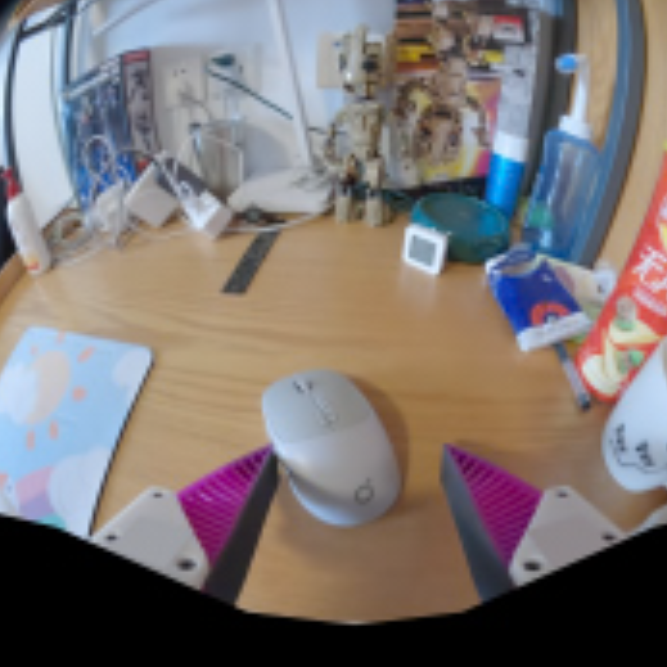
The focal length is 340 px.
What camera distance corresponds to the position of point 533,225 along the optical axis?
335 millimetres

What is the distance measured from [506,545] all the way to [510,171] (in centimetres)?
40.9

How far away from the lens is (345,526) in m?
0.172

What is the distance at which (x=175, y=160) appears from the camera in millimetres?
363

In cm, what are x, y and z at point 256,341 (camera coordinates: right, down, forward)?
(-6.5, 0.7, 27.9)

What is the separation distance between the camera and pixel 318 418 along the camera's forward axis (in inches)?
7.52

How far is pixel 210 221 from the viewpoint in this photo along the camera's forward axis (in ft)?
1.216

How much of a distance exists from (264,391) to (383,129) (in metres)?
0.330

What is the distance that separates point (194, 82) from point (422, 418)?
1.868ft

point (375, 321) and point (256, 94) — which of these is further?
point (256, 94)

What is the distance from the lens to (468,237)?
33.3 centimetres

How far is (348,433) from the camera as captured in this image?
0.603 feet

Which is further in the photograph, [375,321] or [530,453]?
[375,321]

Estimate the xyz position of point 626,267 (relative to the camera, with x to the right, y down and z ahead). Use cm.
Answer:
(20.5, -4.4, 16.5)

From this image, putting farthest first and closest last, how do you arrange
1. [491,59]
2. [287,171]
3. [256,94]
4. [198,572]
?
[287,171] > [256,94] > [491,59] > [198,572]

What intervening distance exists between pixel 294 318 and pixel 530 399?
20.8 centimetres

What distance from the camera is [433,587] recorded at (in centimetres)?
14.1

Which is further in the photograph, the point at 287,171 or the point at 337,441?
the point at 287,171

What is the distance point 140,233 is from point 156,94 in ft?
0.859

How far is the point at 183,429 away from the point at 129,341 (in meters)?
0.124

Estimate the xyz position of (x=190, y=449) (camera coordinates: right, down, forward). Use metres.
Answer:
(-0.099, 0.080, 0.209)

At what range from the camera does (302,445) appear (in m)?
0.178

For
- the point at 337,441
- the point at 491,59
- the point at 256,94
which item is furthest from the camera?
the point at 256,94
